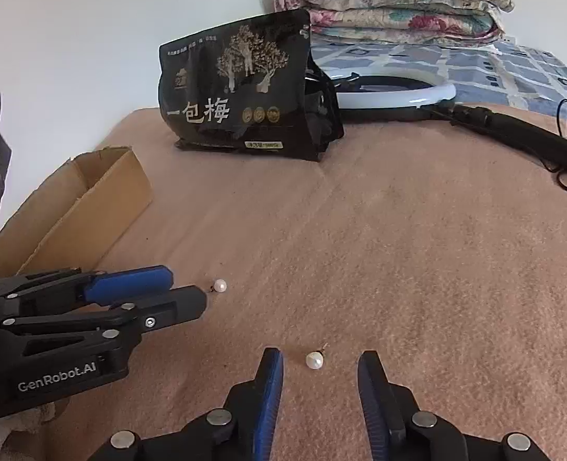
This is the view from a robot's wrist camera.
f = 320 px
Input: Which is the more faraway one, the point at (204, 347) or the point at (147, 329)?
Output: The point at (204, 347).
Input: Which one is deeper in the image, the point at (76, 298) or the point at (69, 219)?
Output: Farther: the point at (69, 219)
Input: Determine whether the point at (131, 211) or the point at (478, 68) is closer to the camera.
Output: The point at (131, 211), by the look of it.
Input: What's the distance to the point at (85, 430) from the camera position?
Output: Roughly 5.7 in.
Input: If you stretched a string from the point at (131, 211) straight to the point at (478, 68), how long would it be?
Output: About 29.4 in.
